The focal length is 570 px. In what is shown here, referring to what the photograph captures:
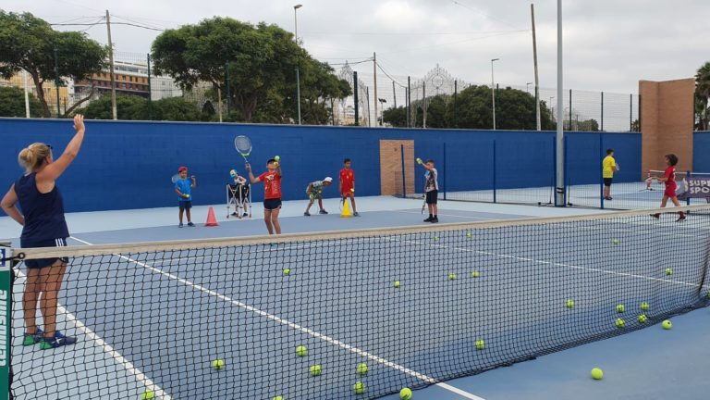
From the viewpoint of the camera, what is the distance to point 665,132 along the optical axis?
32125 millimetres

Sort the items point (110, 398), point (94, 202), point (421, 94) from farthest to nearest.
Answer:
point (421, 94) > point (94, 202) > point (110, 398)

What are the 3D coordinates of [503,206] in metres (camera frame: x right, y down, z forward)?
(5.14, 0.21, 19.72)

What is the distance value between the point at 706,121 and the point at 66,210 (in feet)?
140

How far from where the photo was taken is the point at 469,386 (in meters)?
4.18

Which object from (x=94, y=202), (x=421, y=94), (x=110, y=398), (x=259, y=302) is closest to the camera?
(x=110, y=398)

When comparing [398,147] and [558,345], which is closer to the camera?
[558,345]

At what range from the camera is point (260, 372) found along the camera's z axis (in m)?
4.43

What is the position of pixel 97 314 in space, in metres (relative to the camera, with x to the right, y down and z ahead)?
(-2.80, 1.24, 6.19)

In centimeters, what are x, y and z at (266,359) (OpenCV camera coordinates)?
(-73, 131, 470)

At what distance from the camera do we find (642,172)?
3247 cm

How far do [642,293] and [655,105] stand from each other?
29.2 metres

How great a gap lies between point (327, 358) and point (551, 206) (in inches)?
606

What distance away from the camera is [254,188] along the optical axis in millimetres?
21922

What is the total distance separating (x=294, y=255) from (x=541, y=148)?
22784 mm

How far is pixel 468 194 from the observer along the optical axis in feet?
83.0

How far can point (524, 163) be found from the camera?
2873 cm

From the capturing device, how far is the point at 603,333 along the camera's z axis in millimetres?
5387

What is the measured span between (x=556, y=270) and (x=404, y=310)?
3057mm

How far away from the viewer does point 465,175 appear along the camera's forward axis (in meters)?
27.0

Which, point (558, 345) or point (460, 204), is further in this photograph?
point (460, 204)

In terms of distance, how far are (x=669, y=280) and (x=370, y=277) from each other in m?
3.88

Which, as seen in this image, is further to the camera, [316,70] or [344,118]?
[316,70]
